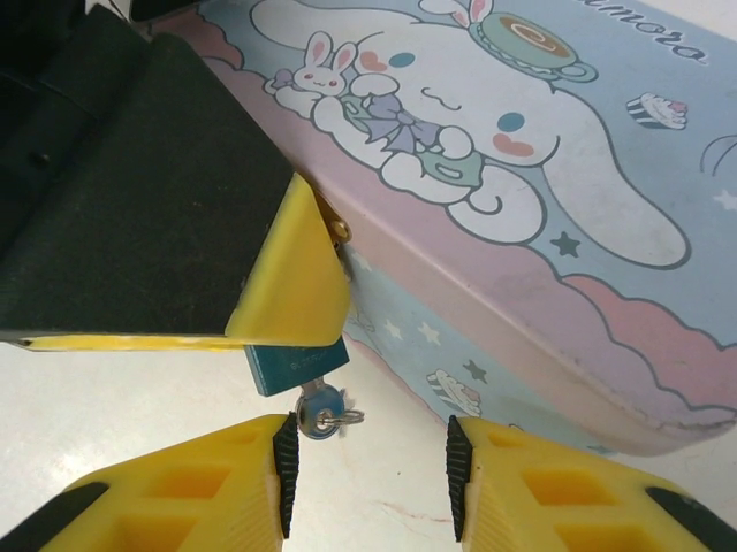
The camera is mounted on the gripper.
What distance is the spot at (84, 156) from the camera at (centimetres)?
Roughly 7.0 centimetres.
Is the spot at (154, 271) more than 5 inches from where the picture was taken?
No.
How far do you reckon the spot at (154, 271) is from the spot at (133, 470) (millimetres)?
Roughly 31 millimetres.
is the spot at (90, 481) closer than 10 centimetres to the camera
Yes.
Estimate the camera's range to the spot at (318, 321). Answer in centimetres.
Roughly 11.1 centimetres.
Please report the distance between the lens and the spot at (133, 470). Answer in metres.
Roughly 0.067 metres.
